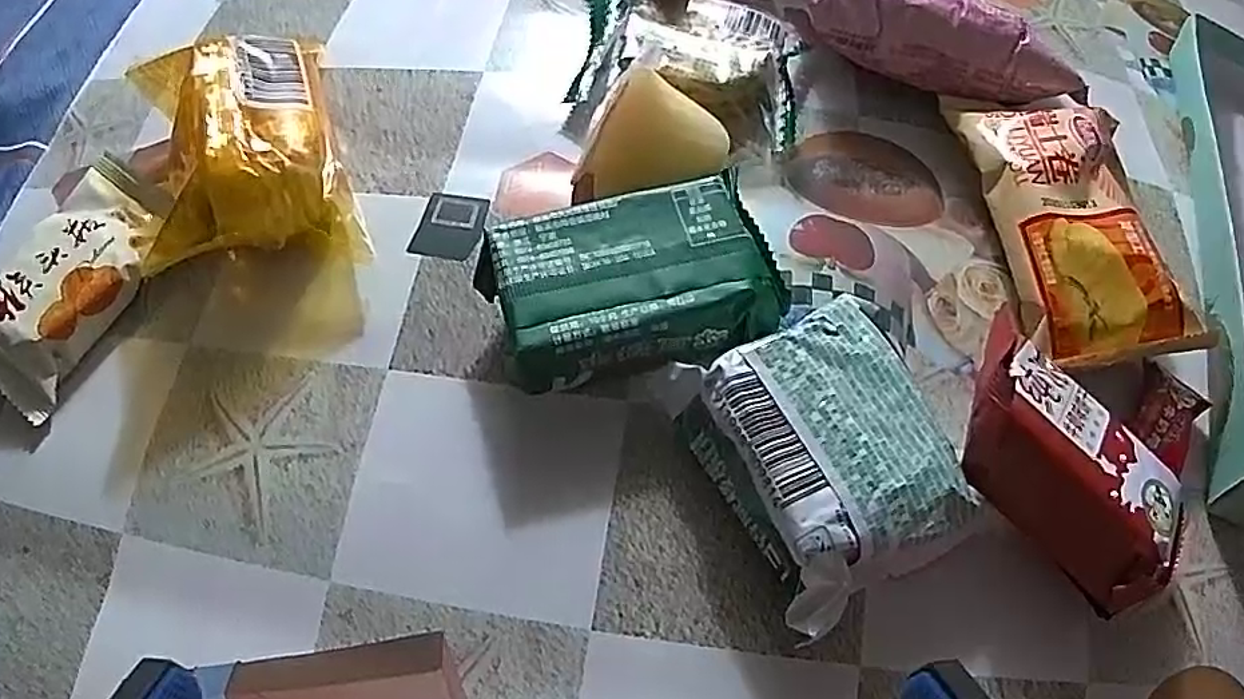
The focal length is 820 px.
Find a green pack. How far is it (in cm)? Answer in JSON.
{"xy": [656, 277], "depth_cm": 20.1}
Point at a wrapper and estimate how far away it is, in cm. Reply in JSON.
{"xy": [1101, 294], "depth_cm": 18.9}
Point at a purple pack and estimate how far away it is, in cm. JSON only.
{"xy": [946, 40], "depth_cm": 22.1}
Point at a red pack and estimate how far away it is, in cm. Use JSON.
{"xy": [1050, 457], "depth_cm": 16.2}
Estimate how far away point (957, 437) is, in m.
0.203
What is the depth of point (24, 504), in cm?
21.3
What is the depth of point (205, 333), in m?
0.233
